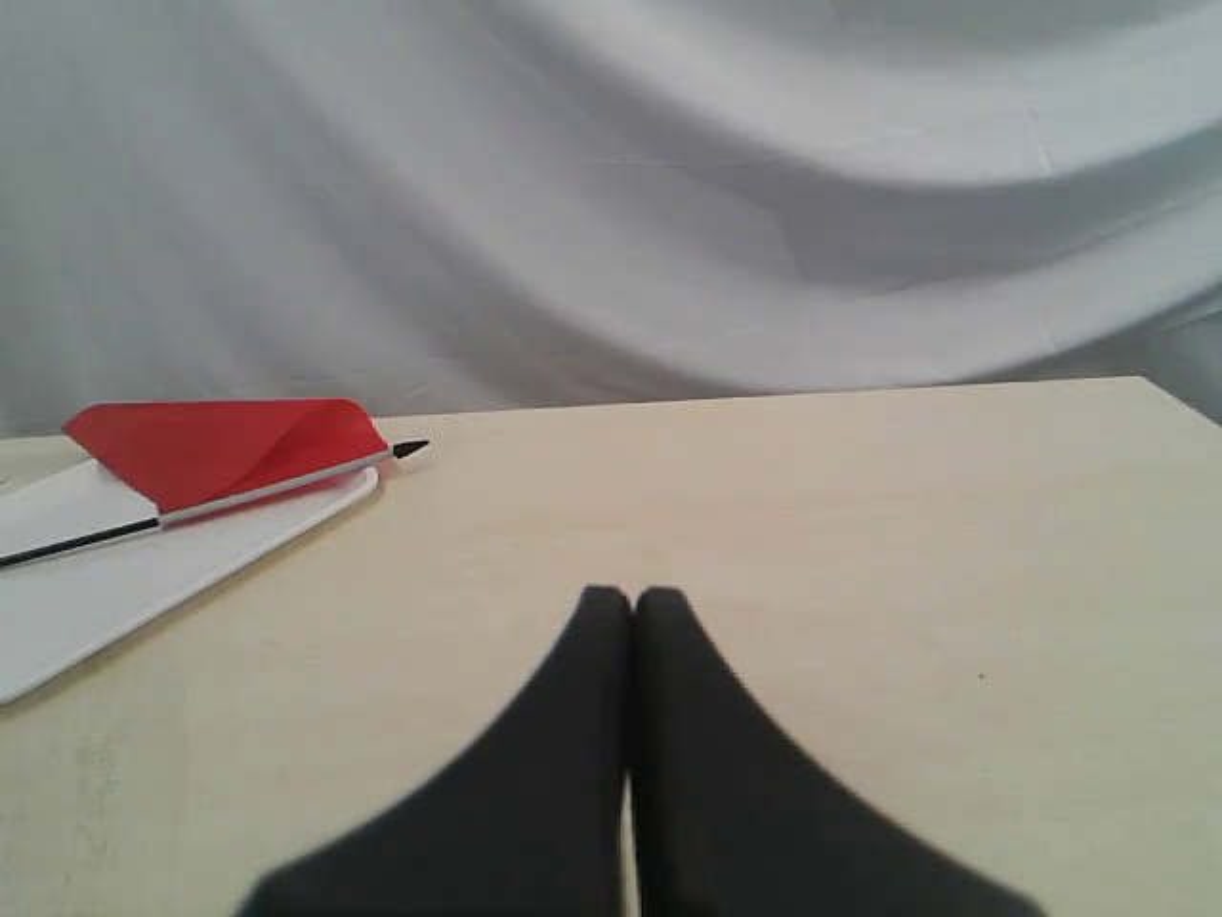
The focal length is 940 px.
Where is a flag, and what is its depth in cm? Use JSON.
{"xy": [222, 446], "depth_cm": 59.4}
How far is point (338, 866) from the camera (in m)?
0.058
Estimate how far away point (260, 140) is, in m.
1.047
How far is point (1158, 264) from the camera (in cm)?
123.3
